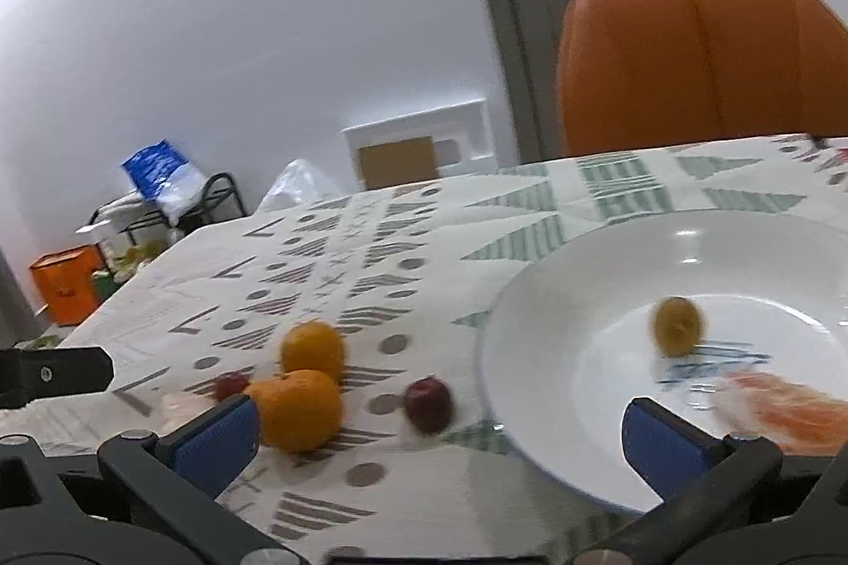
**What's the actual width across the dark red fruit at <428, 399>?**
about 0.9 inches

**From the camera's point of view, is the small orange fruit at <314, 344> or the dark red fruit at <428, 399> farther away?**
the small orange fruit

